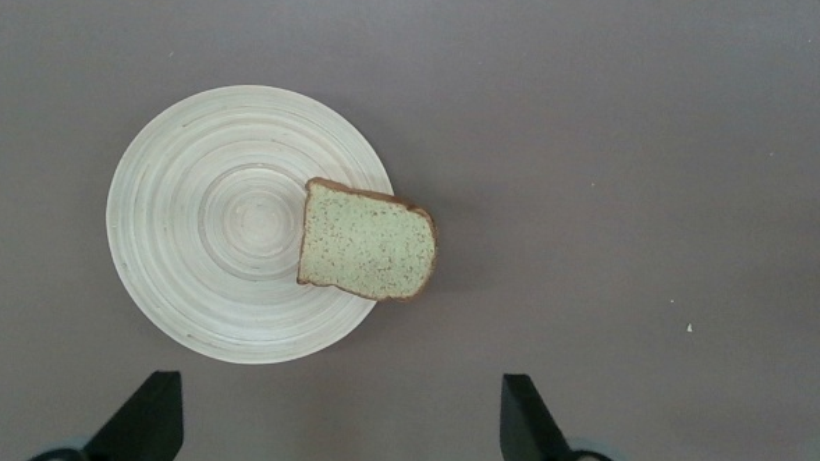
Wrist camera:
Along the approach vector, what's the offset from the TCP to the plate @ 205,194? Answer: 16.2 inches.
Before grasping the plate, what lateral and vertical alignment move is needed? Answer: Left: 6.9 inches, then up: 0.4 inches.
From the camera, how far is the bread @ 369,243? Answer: 21.7 inches.
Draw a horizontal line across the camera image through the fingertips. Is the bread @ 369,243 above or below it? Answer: Above.
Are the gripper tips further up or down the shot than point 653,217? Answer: Down.
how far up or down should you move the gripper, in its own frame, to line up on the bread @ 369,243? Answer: Down: 1.4 inches.
